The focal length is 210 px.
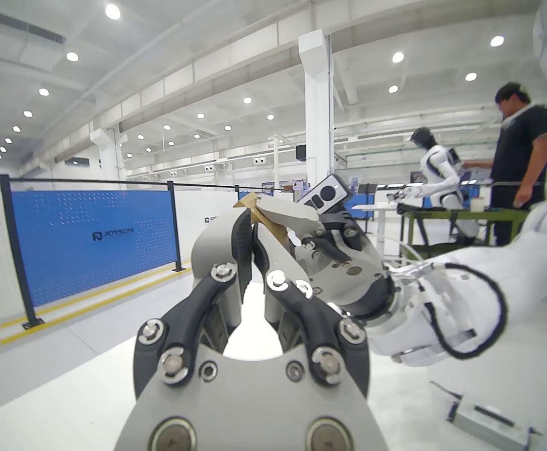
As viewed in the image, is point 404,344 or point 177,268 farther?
point 177,268

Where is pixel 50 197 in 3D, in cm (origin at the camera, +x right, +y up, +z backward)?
(-167.7, 24.8, -153.5)

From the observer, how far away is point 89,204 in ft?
5.854

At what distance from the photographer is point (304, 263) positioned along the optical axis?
176mm

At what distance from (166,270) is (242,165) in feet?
18.549

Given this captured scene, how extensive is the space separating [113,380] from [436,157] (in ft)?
8.598

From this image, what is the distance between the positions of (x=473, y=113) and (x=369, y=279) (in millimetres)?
8572

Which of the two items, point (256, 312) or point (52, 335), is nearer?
point (256, 312)

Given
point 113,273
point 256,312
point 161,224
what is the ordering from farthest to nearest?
1. point 161,224
2. point 113,273
3. point 256,312

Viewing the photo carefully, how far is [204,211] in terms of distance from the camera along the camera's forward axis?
3.018m

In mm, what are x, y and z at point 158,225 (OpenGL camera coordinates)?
(-1183, 26, -2384)

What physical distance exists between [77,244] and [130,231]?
47.1 cm

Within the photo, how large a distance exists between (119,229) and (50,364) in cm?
124.3

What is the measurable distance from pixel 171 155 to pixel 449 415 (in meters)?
8.877

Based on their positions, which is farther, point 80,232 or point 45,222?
point 80,232

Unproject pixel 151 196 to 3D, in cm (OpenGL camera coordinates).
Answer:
(-122.4, 36.2, -230.3)

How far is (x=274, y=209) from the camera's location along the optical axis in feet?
0.479

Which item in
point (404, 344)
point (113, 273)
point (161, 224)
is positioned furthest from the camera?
point (161, 224)

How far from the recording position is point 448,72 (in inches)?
204.63

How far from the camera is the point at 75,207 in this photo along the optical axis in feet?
5.546

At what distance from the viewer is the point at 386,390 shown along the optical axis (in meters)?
0.317

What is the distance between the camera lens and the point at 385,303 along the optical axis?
184mm

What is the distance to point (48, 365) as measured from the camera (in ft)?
3.449
